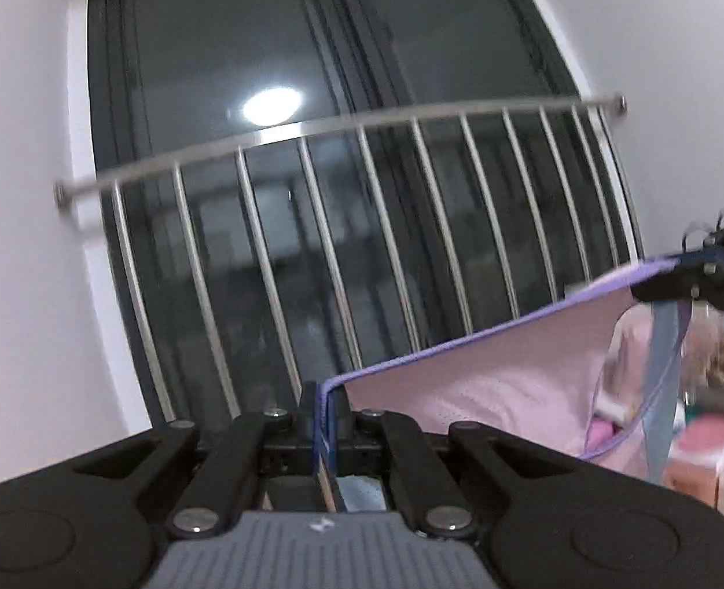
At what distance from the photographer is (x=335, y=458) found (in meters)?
0.100

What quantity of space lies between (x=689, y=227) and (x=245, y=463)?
126.0cm

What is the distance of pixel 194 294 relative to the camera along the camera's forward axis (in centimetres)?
89.4

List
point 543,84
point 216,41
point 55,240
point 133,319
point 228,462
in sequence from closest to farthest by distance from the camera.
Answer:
point 228,462 < point 55,240 < point 133,319 < point 216,41 < point 543,84

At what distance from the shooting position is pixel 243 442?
3.38 inches

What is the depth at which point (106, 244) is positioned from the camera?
2.780 feet

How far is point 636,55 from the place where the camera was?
97.7 cm

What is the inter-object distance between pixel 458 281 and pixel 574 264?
0.398 metres

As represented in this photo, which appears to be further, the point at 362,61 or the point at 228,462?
the point at 362,61

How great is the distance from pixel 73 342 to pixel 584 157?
139.0 cm

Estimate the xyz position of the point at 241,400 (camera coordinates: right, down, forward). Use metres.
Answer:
(-0.260, 0.231, 0.898)

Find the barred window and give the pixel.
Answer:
(326, 241)

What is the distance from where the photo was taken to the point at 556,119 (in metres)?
1.123

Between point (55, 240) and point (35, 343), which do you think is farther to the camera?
point (55, 240)

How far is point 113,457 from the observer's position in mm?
72

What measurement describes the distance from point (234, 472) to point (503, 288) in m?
1.051

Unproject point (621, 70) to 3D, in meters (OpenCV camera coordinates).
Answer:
(0.838, -0.692, 1.057)

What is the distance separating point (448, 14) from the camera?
113.5cm
